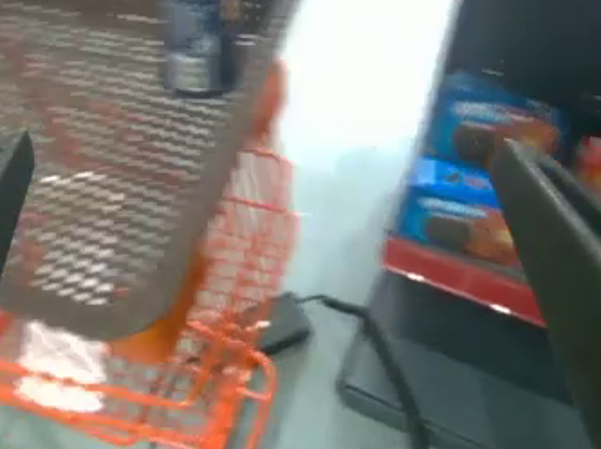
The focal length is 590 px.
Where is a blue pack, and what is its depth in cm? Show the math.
Pixel: (486, 116)
Edge pixels: (434, 111), (564, 144)
Span in pixels = sqrt((564 - 434)^2 + (144 - 111)^2) = 134 px
Physical span: about 13.4 cm
Distance from the camera = focal length * physical span / span in pixels = 590 * 13.4 / 134 = 59.0 cm
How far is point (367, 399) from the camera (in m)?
0.865
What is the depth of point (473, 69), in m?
0.606
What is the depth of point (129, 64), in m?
0.500
